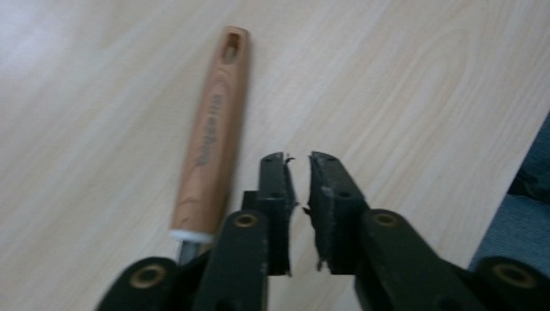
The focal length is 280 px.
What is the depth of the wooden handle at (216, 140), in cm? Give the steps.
Physical span: about 2.6 cm
Edge pixels: (191, 135), (237, 145)
Apparent span = sqrt((237 - 191)^2 + (145 - 135)^2) = 47 px
Depth = focal length * physical span / apparent span = 280 * 2.6 / 47 = 15.5 cm
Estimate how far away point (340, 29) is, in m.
0.181
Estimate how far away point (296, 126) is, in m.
0.164
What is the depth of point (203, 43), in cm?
17.9
